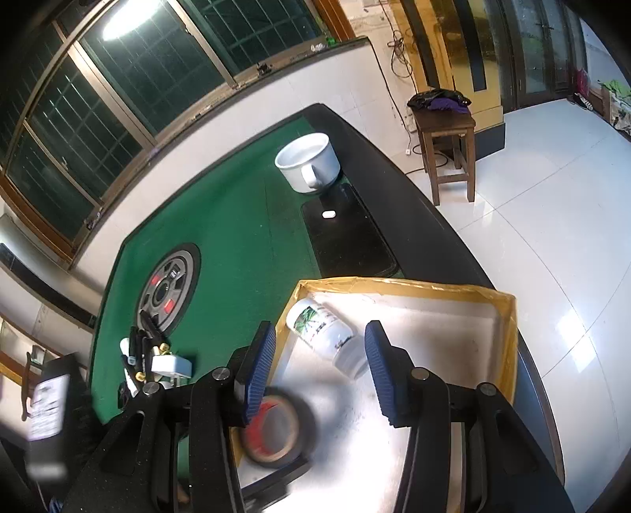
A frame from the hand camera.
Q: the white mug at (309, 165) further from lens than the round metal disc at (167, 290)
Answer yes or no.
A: no
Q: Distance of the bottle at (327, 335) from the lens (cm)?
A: Maybe 19.1 centimetres.
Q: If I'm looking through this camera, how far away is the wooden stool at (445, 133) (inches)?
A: The wooden stool at (445, 133) sits about 32.3 inches away.
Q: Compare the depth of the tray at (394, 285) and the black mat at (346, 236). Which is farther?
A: That's the black mat.
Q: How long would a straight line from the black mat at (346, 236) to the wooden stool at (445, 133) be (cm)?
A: Close to 91.8 centimetres.
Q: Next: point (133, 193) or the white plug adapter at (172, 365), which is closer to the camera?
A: It looks like the white plug adapter at (172, 365) is nearer.
